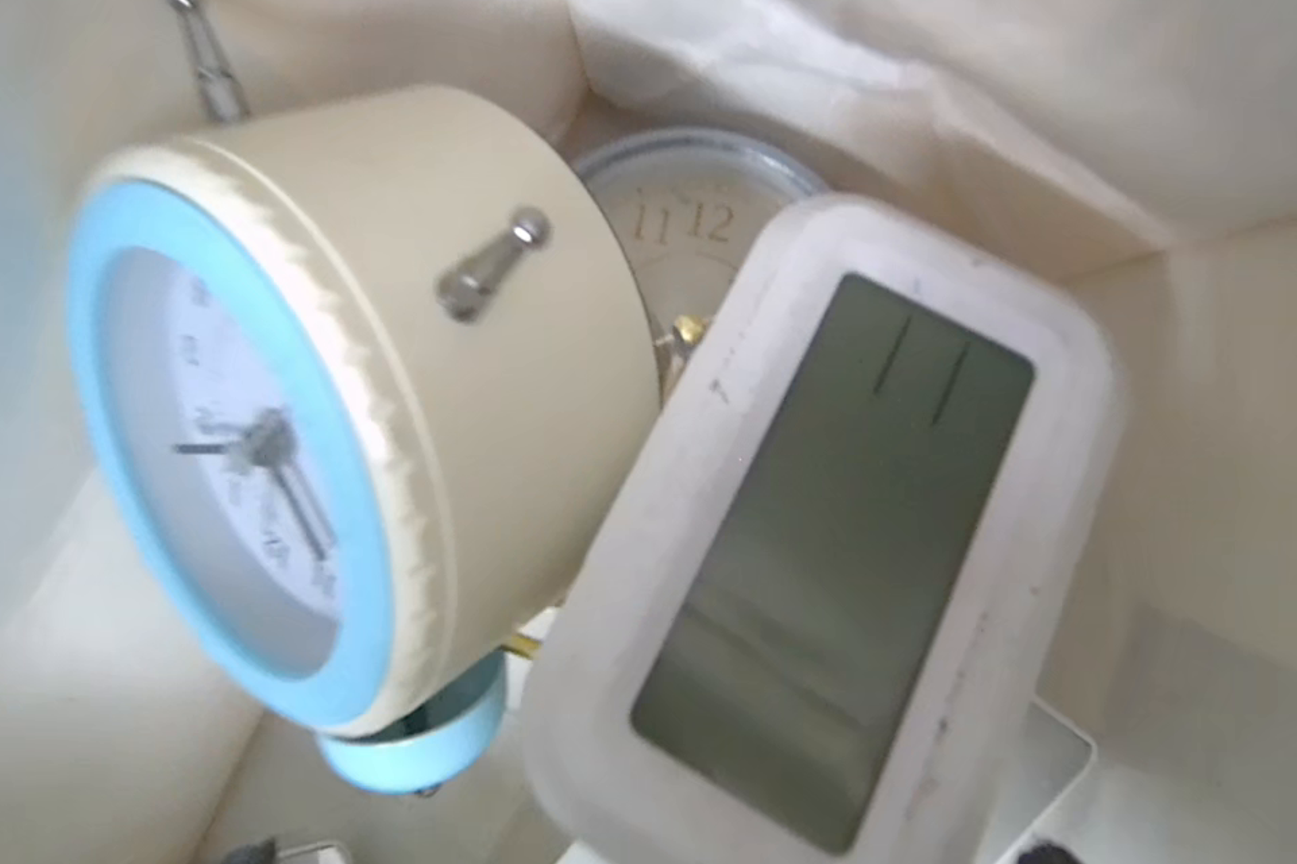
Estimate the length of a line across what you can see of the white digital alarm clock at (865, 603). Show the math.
Real span ~ 5.4 cm
Edges: (623, 486), (1033, 685)
Apparent span = sqrt((1033 - 623)**2 + (685 - 486)**2) = 456 px
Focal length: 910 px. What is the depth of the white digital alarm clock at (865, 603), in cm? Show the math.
Depth = focal length * real span / apparent span = 910 * 5.4 / 456 = 10.8 cm
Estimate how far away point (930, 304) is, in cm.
12.3
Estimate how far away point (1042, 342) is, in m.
0.121
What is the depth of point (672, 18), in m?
0.169
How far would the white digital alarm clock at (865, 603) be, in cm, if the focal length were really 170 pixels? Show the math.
Depth = focal length * real span / apparent span = 170 * 5.4 / 456 = 2.0 cm
